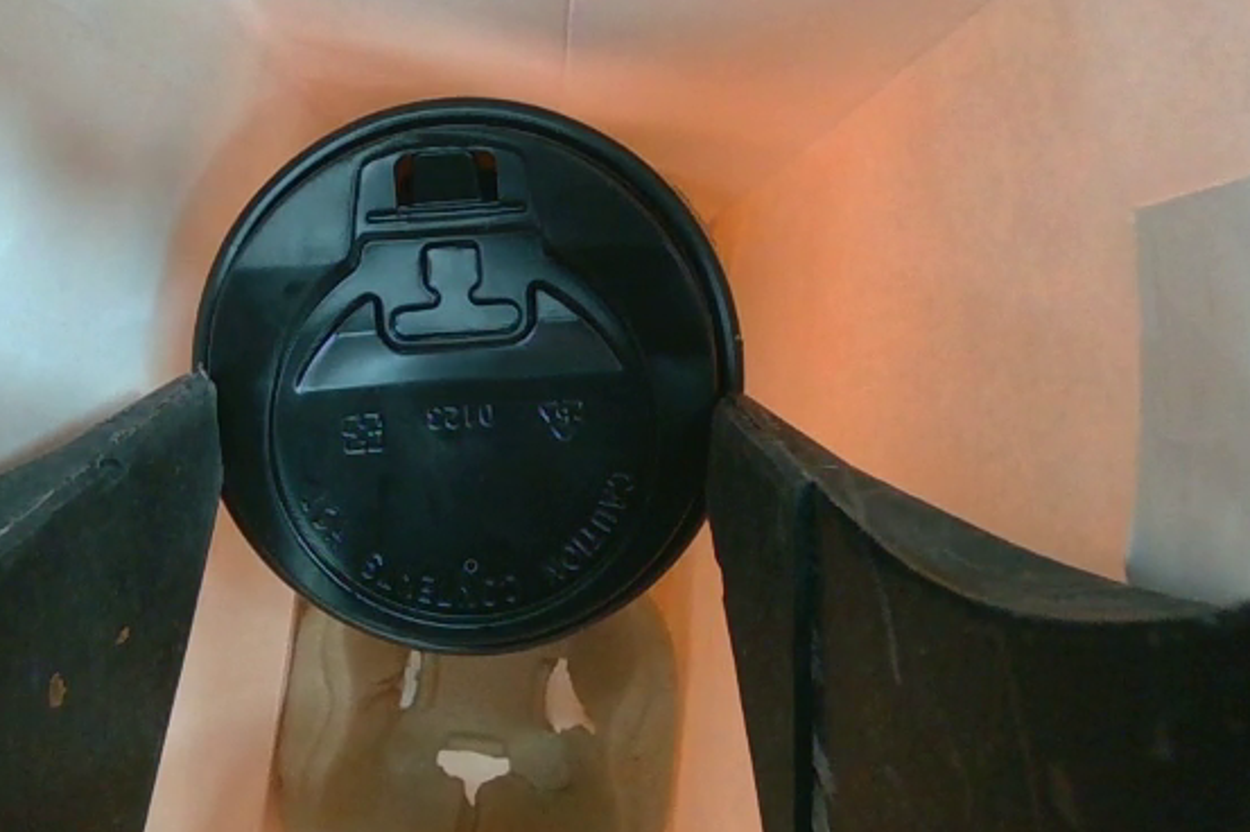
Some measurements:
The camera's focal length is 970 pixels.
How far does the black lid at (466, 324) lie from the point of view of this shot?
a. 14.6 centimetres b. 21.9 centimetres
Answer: a
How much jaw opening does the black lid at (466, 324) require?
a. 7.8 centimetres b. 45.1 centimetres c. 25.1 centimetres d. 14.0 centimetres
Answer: a
